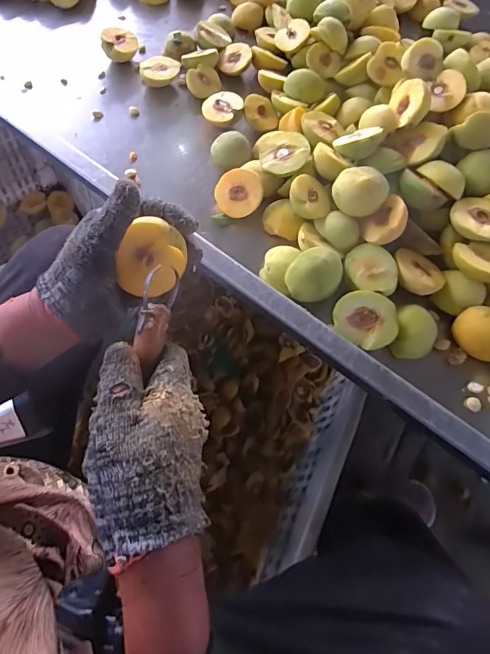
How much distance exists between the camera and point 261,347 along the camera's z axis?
79.2 centimetres

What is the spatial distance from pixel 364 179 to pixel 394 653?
0.405m

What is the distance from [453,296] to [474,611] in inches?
11.58

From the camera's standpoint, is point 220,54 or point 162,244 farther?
point 220,54

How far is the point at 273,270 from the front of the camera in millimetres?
507

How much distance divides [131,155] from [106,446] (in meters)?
0.451

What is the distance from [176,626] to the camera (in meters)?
0.247

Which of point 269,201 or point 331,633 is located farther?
point 269,201

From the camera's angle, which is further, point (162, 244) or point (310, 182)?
point (310, 182)

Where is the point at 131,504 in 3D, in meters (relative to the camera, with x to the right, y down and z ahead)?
(-0.062, 0.087, 0.244)

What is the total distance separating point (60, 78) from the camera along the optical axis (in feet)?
1.961

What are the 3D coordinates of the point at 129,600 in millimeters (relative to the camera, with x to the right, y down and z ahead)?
(-62, 132, 249)

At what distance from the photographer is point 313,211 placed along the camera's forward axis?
510mm

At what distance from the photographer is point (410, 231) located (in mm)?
558

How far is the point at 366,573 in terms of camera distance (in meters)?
0.438

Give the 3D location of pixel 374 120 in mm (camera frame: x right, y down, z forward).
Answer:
(172, -281, 546)

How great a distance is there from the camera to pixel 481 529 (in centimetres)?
87.2

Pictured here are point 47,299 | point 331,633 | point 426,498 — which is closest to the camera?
point 47,299

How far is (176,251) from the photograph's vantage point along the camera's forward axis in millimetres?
305

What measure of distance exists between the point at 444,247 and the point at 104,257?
1.430 ft

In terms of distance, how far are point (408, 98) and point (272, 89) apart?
0.705ft

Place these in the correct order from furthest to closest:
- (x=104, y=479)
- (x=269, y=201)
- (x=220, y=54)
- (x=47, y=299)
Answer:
(x=220, y=54), (x=269, y=201), (x=47, y=299), (x=104, y=479)

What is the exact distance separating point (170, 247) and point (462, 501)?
0.862 meters
